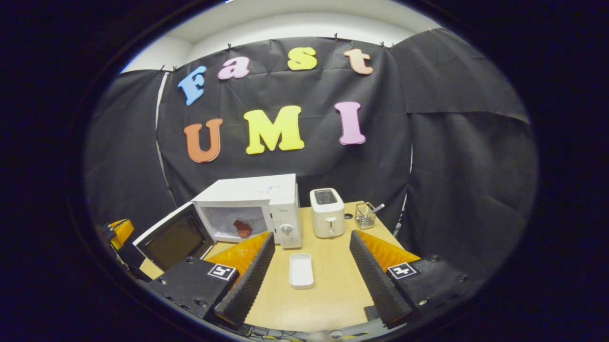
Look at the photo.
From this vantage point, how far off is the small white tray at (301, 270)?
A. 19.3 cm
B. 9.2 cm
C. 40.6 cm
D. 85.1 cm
C
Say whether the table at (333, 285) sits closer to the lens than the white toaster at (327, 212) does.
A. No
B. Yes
B
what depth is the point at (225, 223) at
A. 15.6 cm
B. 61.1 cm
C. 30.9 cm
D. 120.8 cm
B
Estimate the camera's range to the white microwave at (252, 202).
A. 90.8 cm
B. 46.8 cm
B
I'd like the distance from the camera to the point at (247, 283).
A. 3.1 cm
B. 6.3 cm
B
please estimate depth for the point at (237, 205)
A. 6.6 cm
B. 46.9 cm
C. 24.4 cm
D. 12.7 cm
B
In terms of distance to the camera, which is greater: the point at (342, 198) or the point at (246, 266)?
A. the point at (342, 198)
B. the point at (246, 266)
A
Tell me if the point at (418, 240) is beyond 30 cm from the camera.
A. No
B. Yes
B
